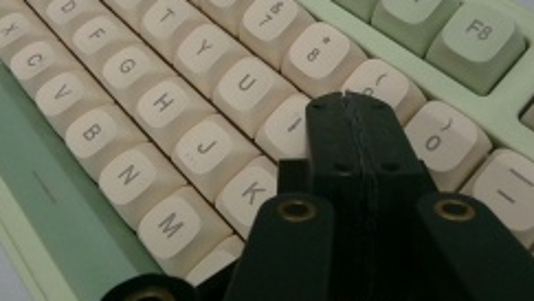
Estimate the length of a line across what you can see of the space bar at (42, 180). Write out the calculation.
Actual size ≈ 1.8 cm
Opposite edges: (14, 199), (75, 160)
Size in pixels = √((75 - 14)² + (199 - 160)²) = 72 px
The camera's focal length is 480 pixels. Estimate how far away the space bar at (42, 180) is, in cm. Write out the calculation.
Distance from the camera = focal length · actual size / size in pixels = 480 · 1.8 / 72 = 12.0 cm
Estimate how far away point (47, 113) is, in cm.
13.7
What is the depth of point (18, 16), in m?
0.160
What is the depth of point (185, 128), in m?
0.126
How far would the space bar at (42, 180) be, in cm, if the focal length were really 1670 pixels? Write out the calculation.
Distance from the camera = focal length · actual size / size in pixels = 1670 · 1.8 / 72 = 41.8 cm
